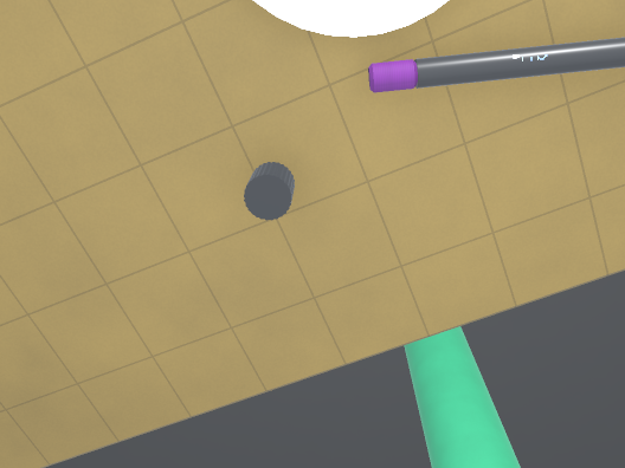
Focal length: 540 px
(1) Need depth of pixel (423, 285) from the camera.
Solution: 7.7 inches, roughly.
(2) Estimate the real-world distance between pixel (295, 310) and pixel (297, 392).
Solution: That's roughly 37.2 inches.
(3) Less than 10 inches between the lens and the pen at (539, 60)?
Solution: Yes
(4) From where this photo was taken, how far away is the cap at (269, 190)?
Solution: That's 6.6 inches.
(5) Measure the straight-line distance from the cap at (269, 190) to the pen at (539, 60).
Solution: Roughly 3.5 inches.
(6) How far away from the viewer does pixel (297, 392) sit?
Solution: About 43.2 inches.
(7) Work out how far pixel (295, 310) is from the camera's viewpoint.
Solution: It's 7.9 inches away.
(8) How much is the distance from pixel (110, 205) to pixel (137, 70)?
Solution: Around 1.8 inches.
